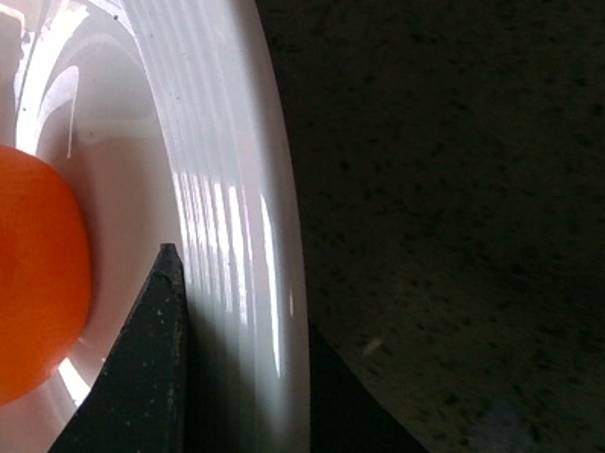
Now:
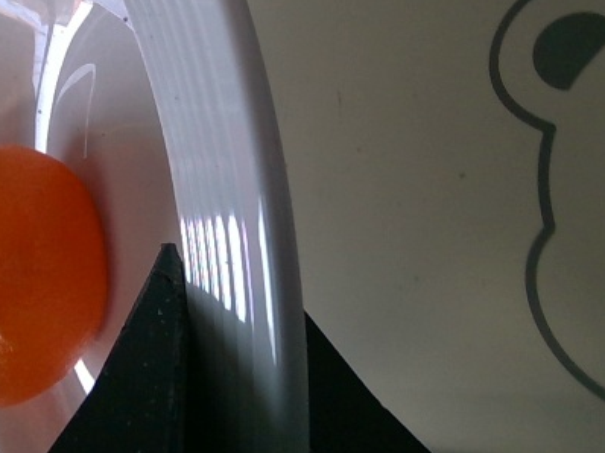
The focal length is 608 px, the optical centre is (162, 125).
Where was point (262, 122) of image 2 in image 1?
moved
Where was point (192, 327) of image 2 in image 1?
on the gripper
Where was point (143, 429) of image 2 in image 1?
on the gripper
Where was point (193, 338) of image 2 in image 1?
on the gripper
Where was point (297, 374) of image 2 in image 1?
on the gripper
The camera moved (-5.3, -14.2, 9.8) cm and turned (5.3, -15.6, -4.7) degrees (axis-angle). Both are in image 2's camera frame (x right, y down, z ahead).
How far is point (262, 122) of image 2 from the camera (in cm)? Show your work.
Same point in image 1: it moved, so can't triangulate
Depth by eye ≈ 6.4 cm
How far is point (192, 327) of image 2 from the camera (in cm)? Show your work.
Same point in image 1: it moves with the camera, so can't triangulate
Depth by eye ≈ 8.1 cm
